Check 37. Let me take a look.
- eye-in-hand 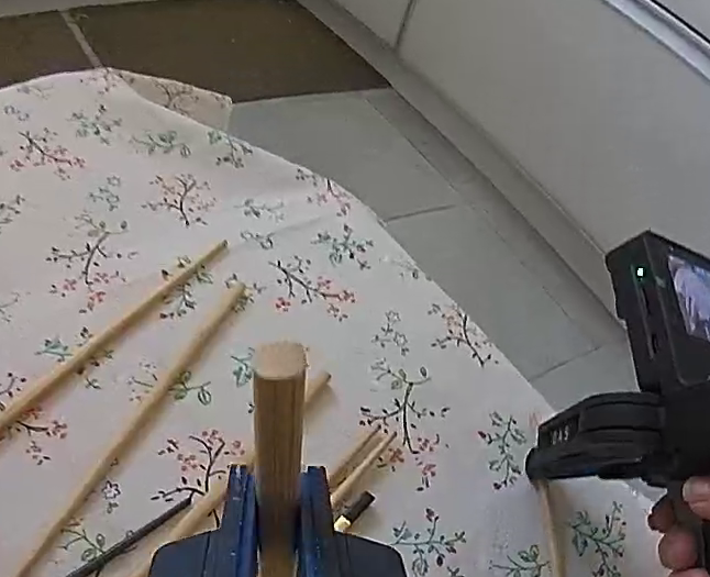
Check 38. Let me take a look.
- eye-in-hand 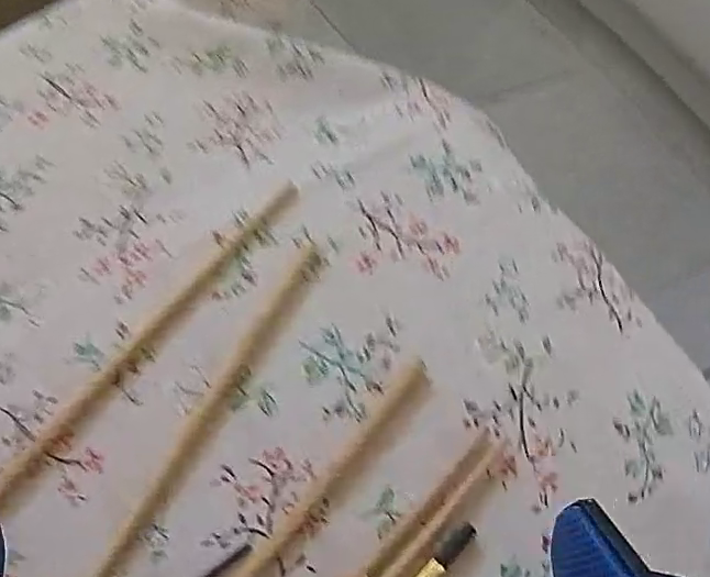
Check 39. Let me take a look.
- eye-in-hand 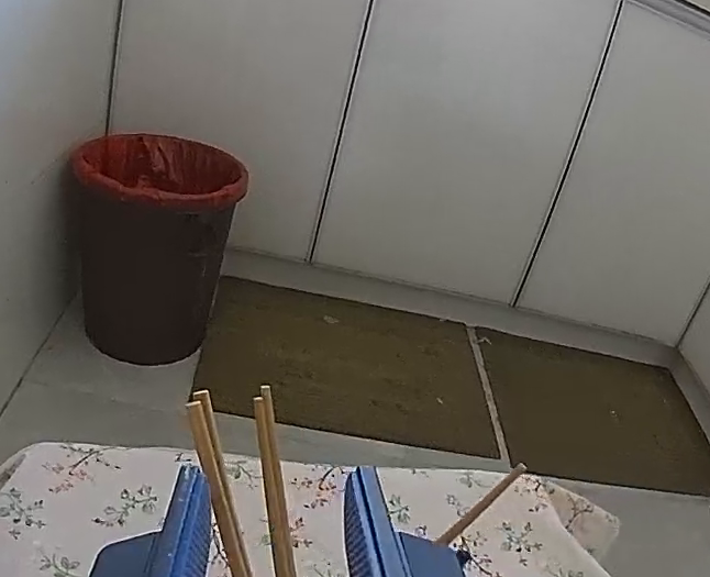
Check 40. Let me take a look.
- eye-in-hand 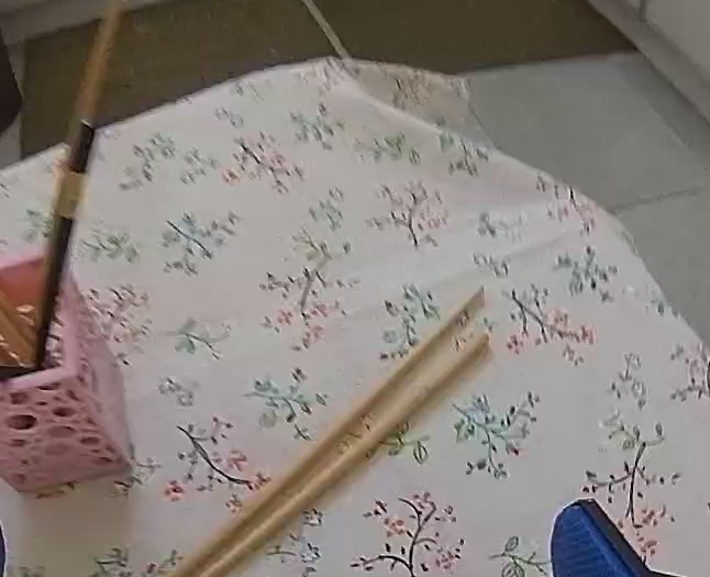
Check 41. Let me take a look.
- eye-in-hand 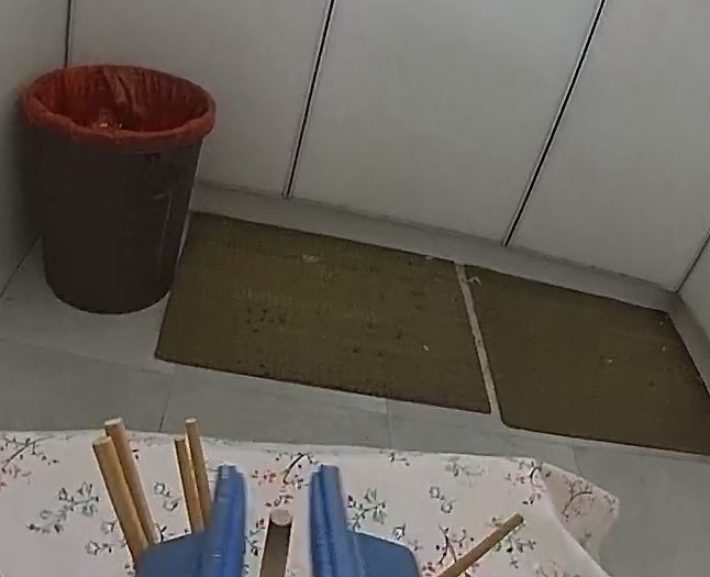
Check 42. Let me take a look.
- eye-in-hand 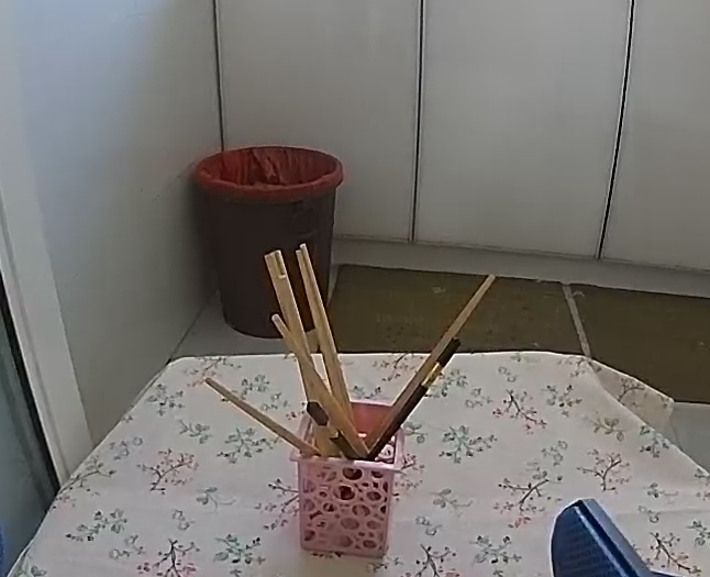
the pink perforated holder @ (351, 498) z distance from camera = 47.4 centimeters.
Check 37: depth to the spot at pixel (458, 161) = 111.3 centimeters.
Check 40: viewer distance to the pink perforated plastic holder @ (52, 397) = 26.5 centimeters.
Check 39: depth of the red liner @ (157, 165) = 106.6 centimeters.
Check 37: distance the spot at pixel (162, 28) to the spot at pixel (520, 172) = 69.9 centimeters.
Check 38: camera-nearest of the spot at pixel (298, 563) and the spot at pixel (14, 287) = The spot at pixel (298, 563).
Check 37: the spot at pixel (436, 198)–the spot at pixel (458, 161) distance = 13.5 centimeters.
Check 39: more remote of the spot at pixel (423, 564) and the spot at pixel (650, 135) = The spot at pixel (650, 135).
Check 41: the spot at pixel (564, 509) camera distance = 57.7 centimeters.
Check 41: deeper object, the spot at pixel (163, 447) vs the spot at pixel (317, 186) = The spot at pixel (317, 186).
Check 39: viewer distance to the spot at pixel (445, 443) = 104.3 centimeters.
